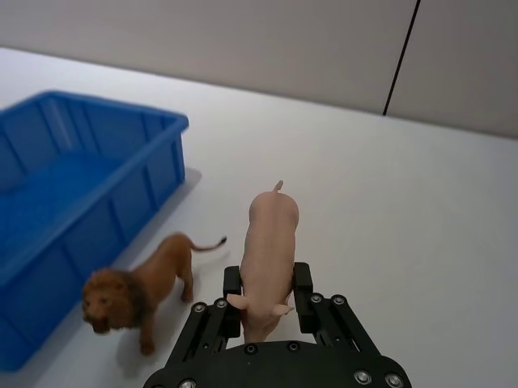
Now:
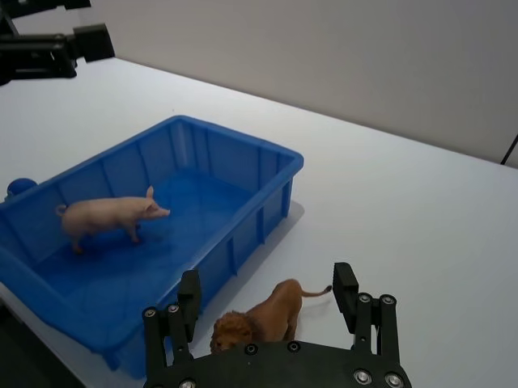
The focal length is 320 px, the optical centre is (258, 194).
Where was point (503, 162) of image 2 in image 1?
[384, 113]
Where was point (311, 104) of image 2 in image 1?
[207, 78]
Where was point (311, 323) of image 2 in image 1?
[209, 280]
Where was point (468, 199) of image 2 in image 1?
[353, 146]
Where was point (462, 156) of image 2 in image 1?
[348, 111]
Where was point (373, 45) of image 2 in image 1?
[254, 11]
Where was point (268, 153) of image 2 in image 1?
[152, 118]
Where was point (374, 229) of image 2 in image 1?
[270, 183]
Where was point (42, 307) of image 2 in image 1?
out of view
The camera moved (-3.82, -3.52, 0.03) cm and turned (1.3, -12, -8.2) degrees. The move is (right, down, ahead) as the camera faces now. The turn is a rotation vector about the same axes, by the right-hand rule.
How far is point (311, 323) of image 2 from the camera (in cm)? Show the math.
Match in image 1: (209, 280)
Lens distortion: small
Without the rotation = (209, 280) rotated by (-1.3, 12, 8.2) degrees = (264, 284)
Shift in x = 264 − 311 = -47 px
Pixels from centre = 264 − 258 = 6 px
Depth = (focal length × move right − pixels from centre × move ahead) ÷ shift = (320 × (-3.82) − 6 × 0.03) ÷ (-47) = (-1222.4 − 0.18) ÷ (-47) = -1222.58 ÷ (-47) = 26.0 cm
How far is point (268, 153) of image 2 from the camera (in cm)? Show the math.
Match in image 1: (152, 118)
Lens distortion: small
Without the rotation = (152, 118) rotated by (-1.3, 12, 8.2) degrees = (233, 120)
Shift in x = 233 − 268 = -35 px
Pixels from centre = 233 − 258 = -25 px
Depth = (focal length × move right − pixels from centre × move ahead) ÷ shift = (320 × (-3.82) − (-25) × 0.03) ÷ (-35) = (-1222.4 − (-0.75)) ÷ (-35) = -1221.65 ÷ (-35) = 34.9 cm
